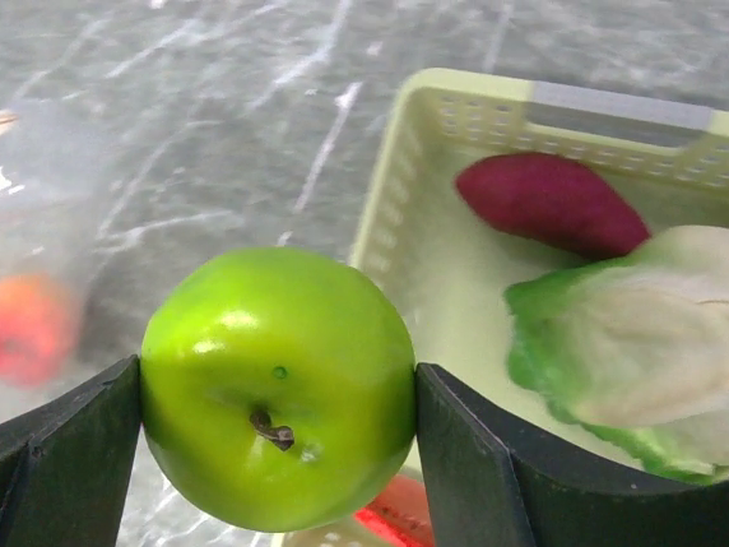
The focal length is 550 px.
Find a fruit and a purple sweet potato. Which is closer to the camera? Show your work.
Fruit: at (277, 353), depth: about 12.4 cm
Purple sweet potato: at (535, 194), depth: about 30.5 cm
Compare the depths: 12.4 < 30.5
Closer: fruit
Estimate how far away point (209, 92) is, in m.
0.413
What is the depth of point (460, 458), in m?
0.106
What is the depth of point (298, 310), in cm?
12.6
